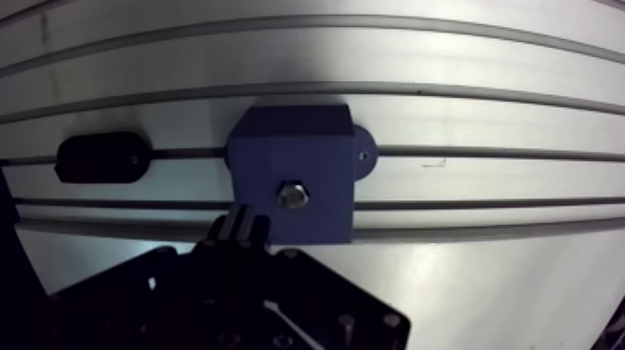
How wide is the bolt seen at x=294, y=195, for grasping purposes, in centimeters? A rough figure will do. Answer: The true width of the bolt seen at x=294, y=195 is 2cm.
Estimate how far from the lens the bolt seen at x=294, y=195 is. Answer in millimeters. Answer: The bolt seen at x=294, y=195 is at a depth of 212mm.
